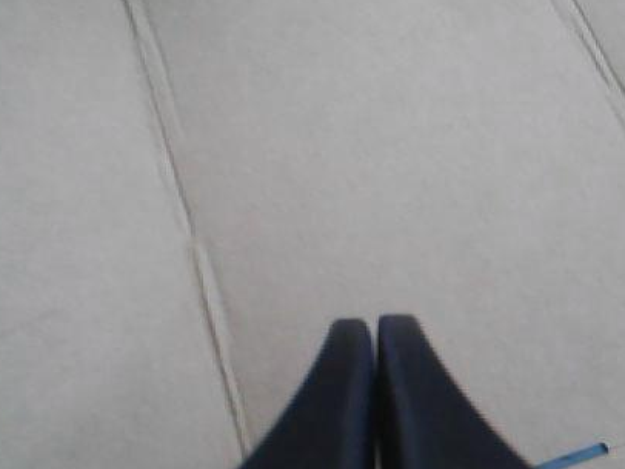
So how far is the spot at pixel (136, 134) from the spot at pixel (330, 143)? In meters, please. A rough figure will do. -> I'd say 0.08m.
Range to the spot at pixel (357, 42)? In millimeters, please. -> About 309mm from the camera.
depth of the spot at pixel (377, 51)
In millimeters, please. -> 307mm.
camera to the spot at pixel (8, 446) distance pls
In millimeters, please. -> 285mm.
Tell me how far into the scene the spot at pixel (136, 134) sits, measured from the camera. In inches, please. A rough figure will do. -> Roughly 12in.
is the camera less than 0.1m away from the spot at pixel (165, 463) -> no
